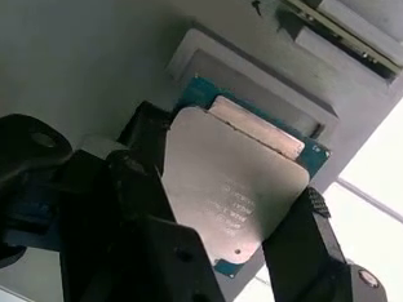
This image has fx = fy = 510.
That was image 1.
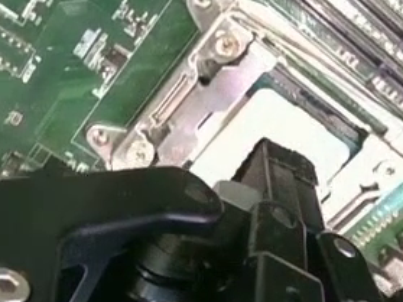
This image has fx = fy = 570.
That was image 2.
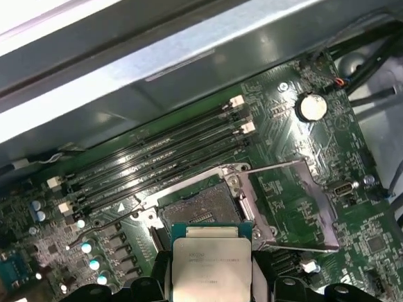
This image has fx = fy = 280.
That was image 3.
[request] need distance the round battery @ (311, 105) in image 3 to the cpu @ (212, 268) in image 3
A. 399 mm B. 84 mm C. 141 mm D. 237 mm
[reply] C.
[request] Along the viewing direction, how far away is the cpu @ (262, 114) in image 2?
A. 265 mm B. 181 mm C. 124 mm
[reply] B.
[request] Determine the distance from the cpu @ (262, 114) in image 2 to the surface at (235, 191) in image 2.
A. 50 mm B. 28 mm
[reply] A.
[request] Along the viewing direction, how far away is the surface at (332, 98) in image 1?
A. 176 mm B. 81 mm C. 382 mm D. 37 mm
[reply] A.
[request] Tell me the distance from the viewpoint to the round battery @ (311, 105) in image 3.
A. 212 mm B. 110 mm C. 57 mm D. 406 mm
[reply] A.
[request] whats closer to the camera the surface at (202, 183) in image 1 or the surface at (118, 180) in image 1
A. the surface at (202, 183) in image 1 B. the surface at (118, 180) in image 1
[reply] B.
